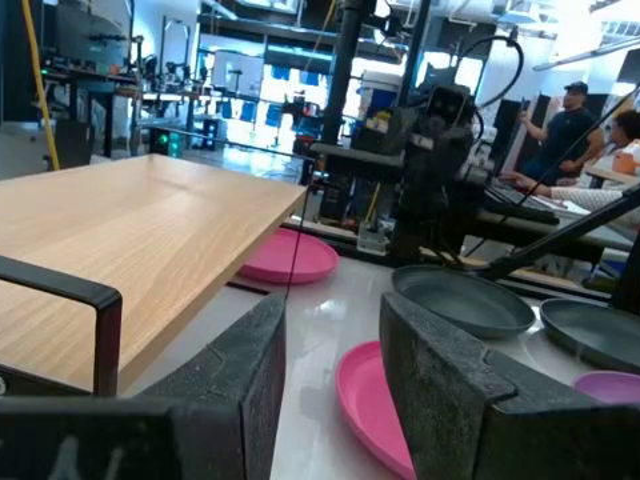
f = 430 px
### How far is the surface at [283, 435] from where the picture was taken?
From the lens, the surface at [283, 435] is about 33.7 centimeters away.

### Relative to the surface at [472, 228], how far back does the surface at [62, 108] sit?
The depth gap between the surface at [472, 228] and the farther surface at [62, 108] is 282.0 centimeters.

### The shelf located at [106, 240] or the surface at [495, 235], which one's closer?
From the camera's viewpoint, the closer of the surface at [495, 235] and the shelf located at [106, 240] is the shelf located at [106, 240].

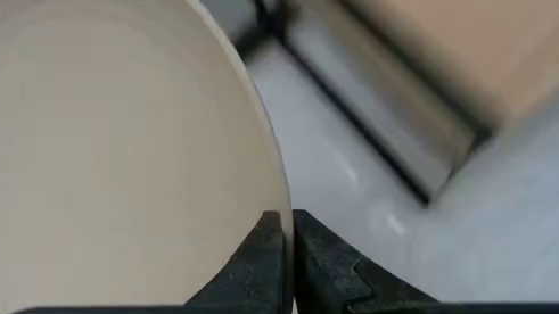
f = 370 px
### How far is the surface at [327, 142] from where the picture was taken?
From the lens, the surface at [327, 142] is about 33.7 centimeters away.

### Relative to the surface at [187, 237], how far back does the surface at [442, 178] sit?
The depth gap between the surface at [187, 237] and the farther surface at [442, 178] is 17.2 centimeters.

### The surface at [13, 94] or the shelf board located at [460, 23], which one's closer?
From the camera's viewpoint, the closer of the shelf board located at [460, 23] and the surface at [13, 94] is the surface at [13, 94].

